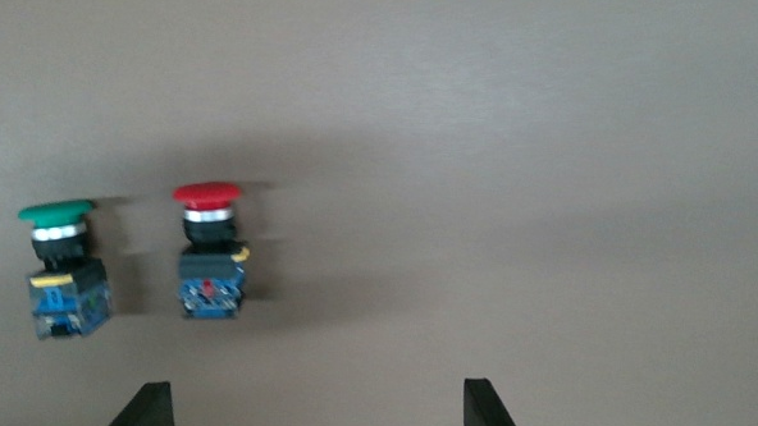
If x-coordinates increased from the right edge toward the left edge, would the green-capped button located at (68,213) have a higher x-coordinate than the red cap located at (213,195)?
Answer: yes
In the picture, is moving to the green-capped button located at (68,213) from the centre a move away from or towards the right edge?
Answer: away from
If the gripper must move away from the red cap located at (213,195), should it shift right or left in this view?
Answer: right
